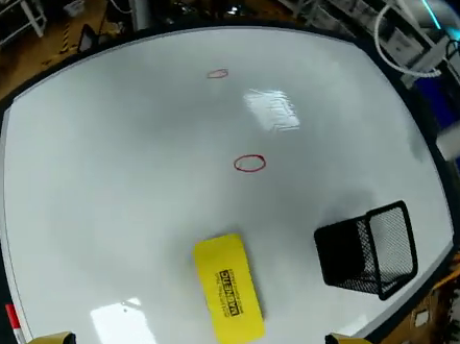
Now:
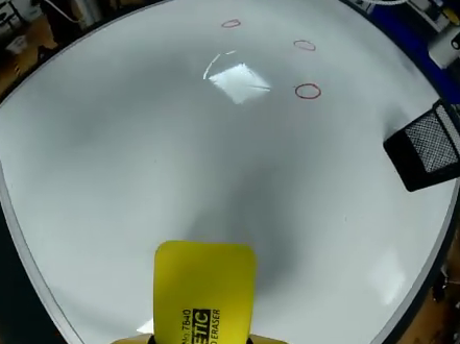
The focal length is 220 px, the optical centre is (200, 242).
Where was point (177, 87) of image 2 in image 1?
[134, 138]
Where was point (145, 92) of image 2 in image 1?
[110, 136]
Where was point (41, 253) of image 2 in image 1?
[13, 236]
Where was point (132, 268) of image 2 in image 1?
[60, 269]
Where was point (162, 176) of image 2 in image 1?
[93, 214]
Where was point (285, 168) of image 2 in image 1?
[183, 234]
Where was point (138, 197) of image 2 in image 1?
[75, 223]
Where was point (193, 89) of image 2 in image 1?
[144, 144]
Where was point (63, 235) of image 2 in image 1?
[28, 230]
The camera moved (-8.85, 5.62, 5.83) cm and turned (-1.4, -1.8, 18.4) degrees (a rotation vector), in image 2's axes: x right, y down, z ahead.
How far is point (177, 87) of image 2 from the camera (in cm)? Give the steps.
Match in image 1: (134, 138)
Lens distortion: too large to triangulate
Depth by eye ~ 18.3 cm
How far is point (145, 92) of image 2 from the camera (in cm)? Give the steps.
Match in image 1: (110, 136)
Lens distortion: too large to triangulate
Depth by eye ~ 18.3 cm
